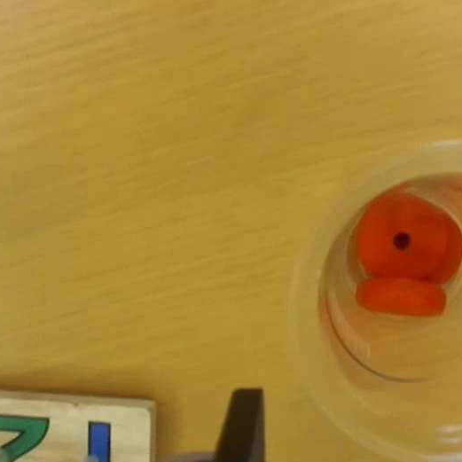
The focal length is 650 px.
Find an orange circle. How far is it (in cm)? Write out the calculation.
Location: (395, 295)
Opposite edges: (355, 293), (445, 300)
Span in pixels = √((445 − 355)² + (300 − 293)²) = 90 px
Actual span ≈ 3.7 cm
Depth = focal length × actual span ÷ span in pixels = 650 × 3.7 ÷ 90 = 26.7 cm
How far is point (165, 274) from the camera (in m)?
0.286
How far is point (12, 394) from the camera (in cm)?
29.1
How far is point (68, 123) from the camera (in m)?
0.269
